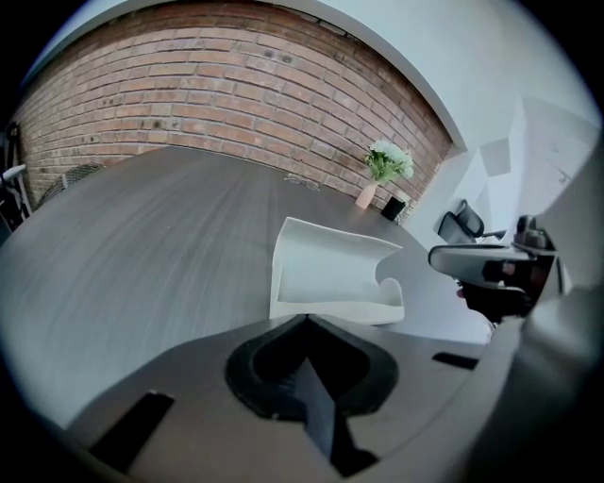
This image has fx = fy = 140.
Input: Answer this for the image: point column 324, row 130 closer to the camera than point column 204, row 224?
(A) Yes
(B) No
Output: B
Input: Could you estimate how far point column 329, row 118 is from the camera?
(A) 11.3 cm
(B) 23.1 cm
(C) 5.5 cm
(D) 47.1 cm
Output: D
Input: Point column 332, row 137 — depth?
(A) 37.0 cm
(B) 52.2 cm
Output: B
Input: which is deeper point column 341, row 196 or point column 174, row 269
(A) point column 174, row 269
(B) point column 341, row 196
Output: B
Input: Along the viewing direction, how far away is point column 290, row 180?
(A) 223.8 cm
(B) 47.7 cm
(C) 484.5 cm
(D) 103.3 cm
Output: B
